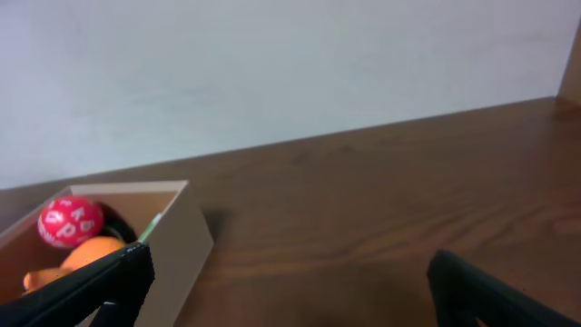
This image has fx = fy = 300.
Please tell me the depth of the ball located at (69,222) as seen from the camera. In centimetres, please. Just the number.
34.0

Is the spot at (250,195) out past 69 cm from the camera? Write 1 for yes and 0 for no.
0

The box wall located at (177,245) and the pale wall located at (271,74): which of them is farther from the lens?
pale wall

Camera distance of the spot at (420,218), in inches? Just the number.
14.7

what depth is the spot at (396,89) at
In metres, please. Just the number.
0.591

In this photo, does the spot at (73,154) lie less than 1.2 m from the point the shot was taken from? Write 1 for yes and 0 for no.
1

